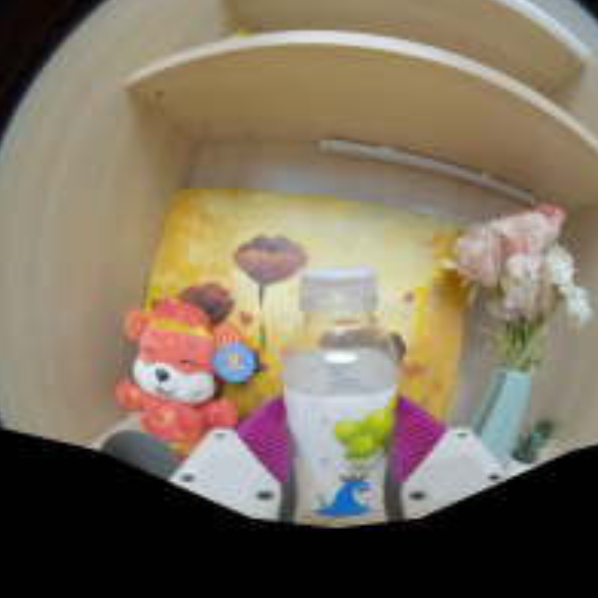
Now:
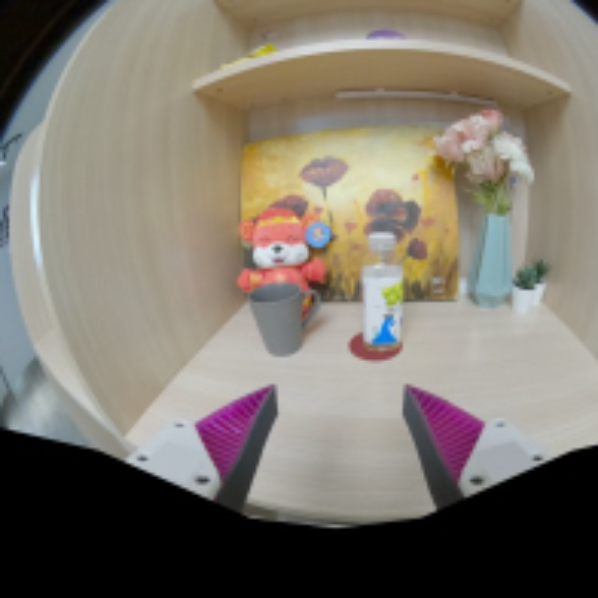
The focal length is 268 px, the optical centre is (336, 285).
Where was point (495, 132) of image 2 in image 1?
[550, 244]
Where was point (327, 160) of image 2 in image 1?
[280, 241]
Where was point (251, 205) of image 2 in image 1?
[161, 282]
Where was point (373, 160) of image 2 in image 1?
[350, 256]
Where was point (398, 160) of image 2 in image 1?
[388, 264]
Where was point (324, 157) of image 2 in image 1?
[277, 235]
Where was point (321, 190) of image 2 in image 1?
[258, 289]
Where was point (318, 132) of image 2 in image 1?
[279, 195]
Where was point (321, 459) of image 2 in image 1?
out of view
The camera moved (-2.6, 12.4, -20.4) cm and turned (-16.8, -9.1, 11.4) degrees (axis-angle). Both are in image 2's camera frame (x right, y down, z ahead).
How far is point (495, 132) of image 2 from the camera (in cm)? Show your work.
In image 1: (550, 244)
Lens distortion: too large to triangulate
Estimated depth ≈ 37.5 cm
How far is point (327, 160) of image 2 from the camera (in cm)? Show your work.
In image 1: (280, 241)
Lens distortion: too large to triangulate
Estimated depth ≈ 55.5 cm
